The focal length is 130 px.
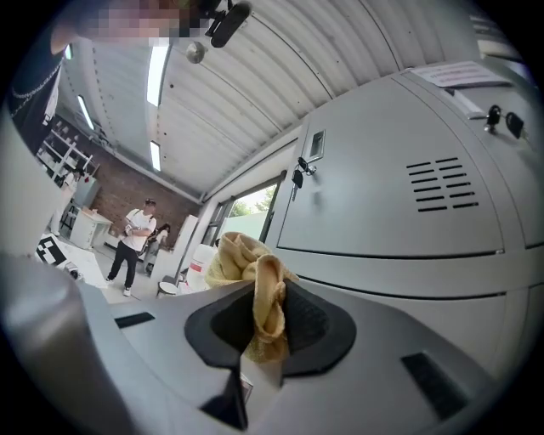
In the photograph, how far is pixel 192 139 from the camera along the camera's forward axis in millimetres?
1973

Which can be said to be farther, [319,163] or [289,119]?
[289,119]

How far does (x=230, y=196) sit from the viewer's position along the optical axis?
123.23 inches

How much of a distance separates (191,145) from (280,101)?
6.421ft

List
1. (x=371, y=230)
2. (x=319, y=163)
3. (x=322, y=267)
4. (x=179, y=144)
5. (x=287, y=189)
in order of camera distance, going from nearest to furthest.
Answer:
(x=371, y=230), (x=322, y=267), (x=319, y=163), (x=287, y=189), (x=179, y=144)

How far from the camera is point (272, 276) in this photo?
0.096 meters

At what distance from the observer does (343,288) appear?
0.102 m

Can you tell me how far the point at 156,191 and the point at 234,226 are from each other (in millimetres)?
3470

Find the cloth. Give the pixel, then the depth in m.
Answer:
(268, 293), 0.089 m

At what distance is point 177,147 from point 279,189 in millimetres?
2548

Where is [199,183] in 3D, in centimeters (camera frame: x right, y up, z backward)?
(-226.6, 98.7, -355.2)

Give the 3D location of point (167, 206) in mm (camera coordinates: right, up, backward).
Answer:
(-3540, 280, -3590)

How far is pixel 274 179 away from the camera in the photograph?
195.4 centimetres

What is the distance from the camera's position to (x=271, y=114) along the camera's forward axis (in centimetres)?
133.6

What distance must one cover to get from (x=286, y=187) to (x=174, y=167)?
13.683 ft

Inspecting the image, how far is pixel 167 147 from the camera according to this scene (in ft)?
7.416

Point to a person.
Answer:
(132, 243)

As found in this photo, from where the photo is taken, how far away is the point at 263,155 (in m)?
1.746
